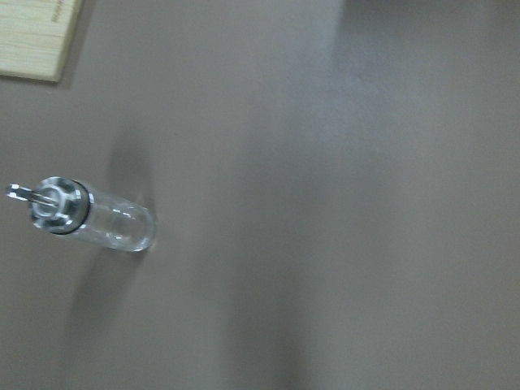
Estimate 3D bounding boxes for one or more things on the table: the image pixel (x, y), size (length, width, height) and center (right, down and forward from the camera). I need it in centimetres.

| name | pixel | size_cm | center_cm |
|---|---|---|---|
| clear glass bottle | [64, 207] | [5.6, 5.5, 20.0] | [-16.3, 2.8, 41.0] |

